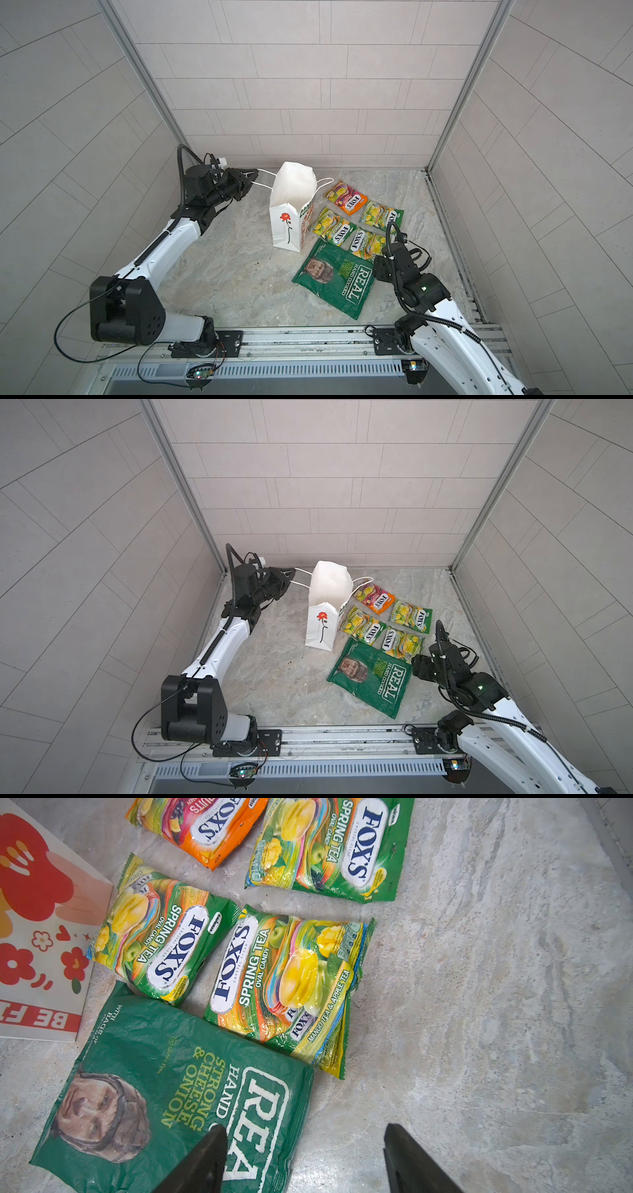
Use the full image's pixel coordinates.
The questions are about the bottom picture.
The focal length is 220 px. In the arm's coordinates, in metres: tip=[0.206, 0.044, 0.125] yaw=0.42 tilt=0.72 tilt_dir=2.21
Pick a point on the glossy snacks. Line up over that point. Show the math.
Glossy snacks: pixel (301, 976)
Where the gripper would land: (327, 1098)
Gap right in the image: about -0.019 m
Gap up in the image: about 0.105 m
Image right, in the arm's axes = (cos(yaw), sin(yaw)) = (cos(0.42), sin(0.42)) = (0.913, 0.408)
Image up, in the arm's axes = (-sin(yaw), cos(yaw)) = (-0.408, 0.913)
Move = gap right * image right + gap up * image up = -0.019 * (0.913, 0.408) + 0.105 * (-0.408, 0.913) = (-0.060, 0.088) m
Goal = tip + move = (0.206, 0.044) + (-0.060, 0.088) = (0.146, 0.132) m
Distance to move = sqrt((-0.060)^2 + 0.088^2) = 0.107 m
Lined up before the move (within 0.02 m)? 0.107 >= 0.02, so no
